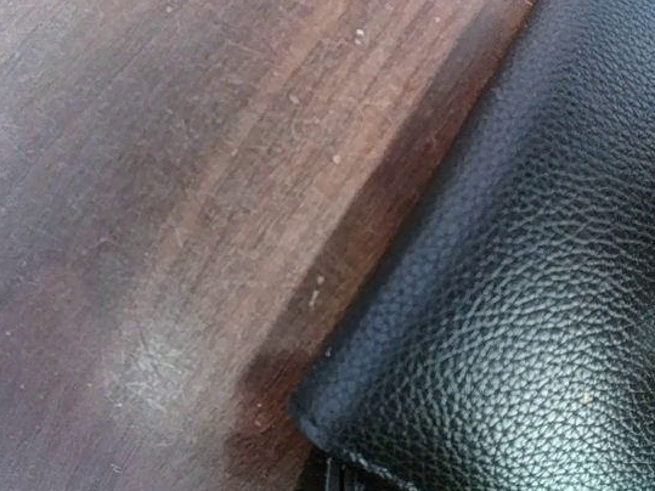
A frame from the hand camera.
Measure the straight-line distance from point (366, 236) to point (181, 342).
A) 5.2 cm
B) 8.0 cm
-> A
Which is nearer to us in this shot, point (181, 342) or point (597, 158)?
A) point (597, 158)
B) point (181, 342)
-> A
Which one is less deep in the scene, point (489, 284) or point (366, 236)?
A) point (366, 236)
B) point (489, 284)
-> B
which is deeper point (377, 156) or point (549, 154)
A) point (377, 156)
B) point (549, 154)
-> A
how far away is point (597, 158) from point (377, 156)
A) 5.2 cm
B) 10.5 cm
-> A
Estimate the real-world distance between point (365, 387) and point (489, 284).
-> 3.0 cm
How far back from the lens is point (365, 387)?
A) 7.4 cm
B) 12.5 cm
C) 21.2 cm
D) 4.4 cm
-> A
